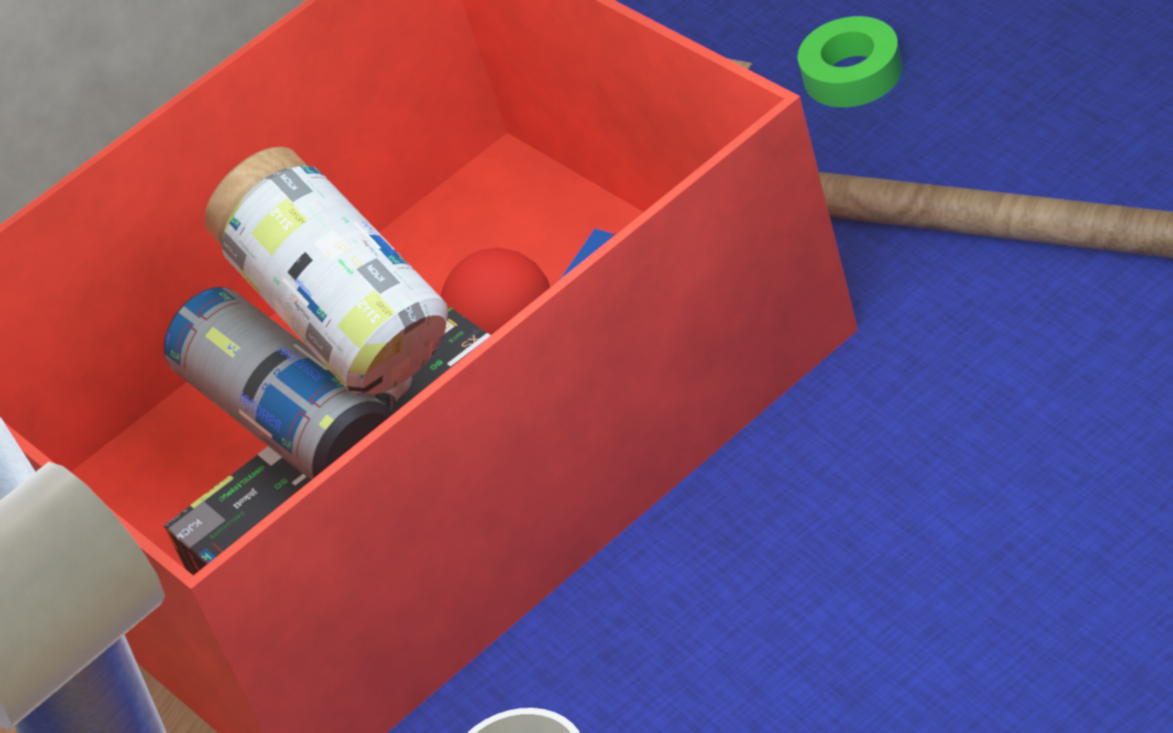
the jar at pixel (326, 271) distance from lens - 1.5 metres
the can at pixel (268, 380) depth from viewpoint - 1.5 metres
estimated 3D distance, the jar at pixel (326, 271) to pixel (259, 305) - 0.3 metres
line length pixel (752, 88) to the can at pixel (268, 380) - 0.3 metres
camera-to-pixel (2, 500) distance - 1.0 metres
